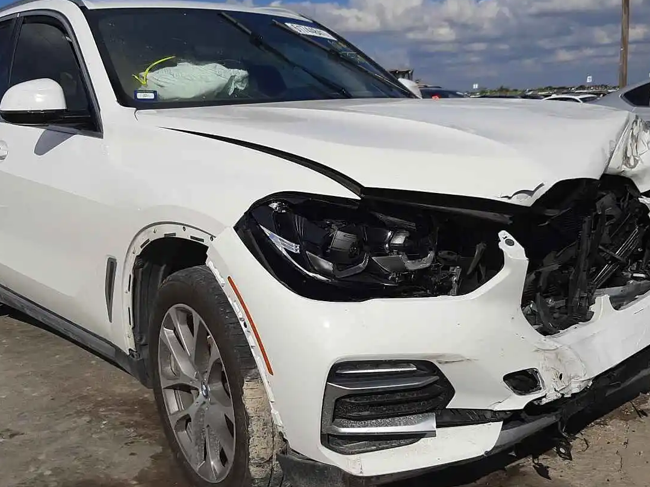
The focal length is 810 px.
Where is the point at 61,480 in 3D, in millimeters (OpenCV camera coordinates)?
(-999, 901, 3049)

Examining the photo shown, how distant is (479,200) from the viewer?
7.68ft

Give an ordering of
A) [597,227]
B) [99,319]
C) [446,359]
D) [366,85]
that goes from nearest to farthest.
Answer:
1. [446,359]
2. [597,227]
3. [99,319]
4. [366,85]

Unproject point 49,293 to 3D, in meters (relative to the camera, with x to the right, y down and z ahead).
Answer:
(-1.21, 0.22, 3.56)

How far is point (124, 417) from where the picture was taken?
362 centimetres

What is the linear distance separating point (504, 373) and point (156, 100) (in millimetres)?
1755

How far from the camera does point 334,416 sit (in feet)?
7.41

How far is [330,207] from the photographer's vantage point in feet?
7.83

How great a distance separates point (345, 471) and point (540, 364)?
2.09ft

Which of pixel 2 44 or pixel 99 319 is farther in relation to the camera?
pixel 2 44

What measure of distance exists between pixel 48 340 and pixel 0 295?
26.5 inches

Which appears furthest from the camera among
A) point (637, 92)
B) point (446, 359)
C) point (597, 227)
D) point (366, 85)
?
point (637, 92)

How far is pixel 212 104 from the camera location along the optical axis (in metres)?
3.31

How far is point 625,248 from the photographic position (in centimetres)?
293

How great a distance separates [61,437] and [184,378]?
3.23 ft

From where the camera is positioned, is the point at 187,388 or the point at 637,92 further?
the point at 637,92

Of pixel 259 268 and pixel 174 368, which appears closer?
pixel 259 268

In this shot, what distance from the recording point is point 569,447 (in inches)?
113

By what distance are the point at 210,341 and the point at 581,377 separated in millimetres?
1149

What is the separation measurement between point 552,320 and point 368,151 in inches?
30.9

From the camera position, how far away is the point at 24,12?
410 cm

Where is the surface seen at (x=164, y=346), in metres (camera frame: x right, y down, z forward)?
(-0.56, 0.36, 2.85)

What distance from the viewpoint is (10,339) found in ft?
15.9
